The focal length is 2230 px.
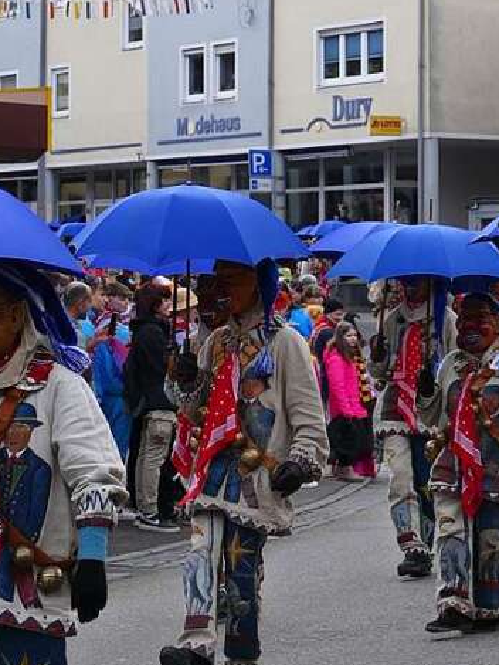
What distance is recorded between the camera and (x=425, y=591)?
1284 cm

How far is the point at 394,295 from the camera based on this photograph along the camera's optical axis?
13.9 m

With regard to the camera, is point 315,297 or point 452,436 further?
point 315,297

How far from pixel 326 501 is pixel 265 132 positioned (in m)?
27.1

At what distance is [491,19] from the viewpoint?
4322 cm

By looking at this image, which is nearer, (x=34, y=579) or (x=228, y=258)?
(x=34, y=579)

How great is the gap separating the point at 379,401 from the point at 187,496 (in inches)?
164

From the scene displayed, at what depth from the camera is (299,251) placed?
31.7ft

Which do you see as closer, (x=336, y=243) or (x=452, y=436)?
(x=452, y=436)

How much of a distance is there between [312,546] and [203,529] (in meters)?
6.12

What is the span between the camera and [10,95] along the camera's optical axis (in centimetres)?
2614

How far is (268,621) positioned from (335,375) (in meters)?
8.59

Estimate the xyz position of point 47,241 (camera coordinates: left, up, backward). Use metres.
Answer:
(0.58, 0.26, -6.44)

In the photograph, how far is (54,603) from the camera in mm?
6449

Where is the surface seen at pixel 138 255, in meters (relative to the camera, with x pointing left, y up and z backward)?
(0.50, 0.34, -9.98)

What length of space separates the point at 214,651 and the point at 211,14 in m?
38.9

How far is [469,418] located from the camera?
11.1 metres

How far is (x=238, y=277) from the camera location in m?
9.76

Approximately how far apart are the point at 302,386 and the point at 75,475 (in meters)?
3.37

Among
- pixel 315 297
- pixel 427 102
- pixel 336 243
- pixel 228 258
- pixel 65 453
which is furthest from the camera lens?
pixel 427 102

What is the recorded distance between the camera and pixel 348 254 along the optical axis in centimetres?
1457

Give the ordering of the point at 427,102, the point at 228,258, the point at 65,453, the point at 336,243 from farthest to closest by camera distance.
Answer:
the point at 427,102, the point at 336,243, the point at 228,258, the point at 65,453

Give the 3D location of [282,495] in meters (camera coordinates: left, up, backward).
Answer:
(-0.14, -0.70, -9.61)
